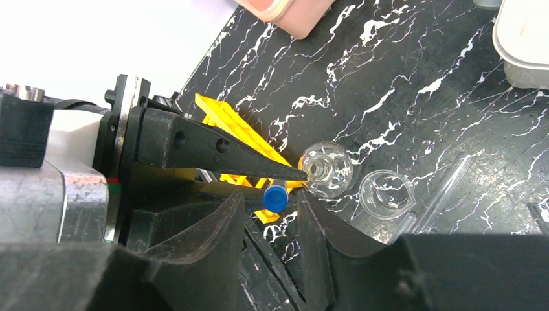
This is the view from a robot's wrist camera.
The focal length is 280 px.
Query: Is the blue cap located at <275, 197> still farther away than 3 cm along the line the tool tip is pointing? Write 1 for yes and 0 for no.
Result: 0
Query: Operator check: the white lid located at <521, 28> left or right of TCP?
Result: Should be right.
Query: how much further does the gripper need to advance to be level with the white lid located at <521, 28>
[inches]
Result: 4.9 in more.
